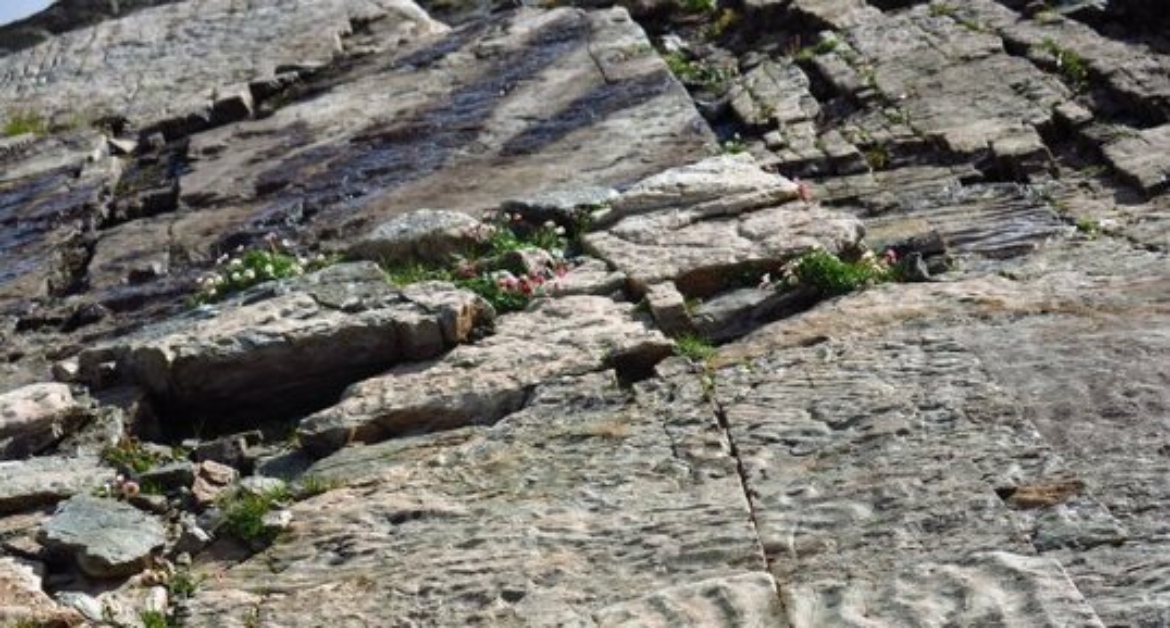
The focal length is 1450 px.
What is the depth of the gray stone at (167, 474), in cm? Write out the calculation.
Edges: (139, 484), (196, 466)
Real size ≈ 25.8 cm
Size in pixels = √((196 − 139)² + (484 − 466)²) = 60 px
Depth = focal length × real size / size in pixels = 1450 × 25.8 / 60 = 623.5 cm
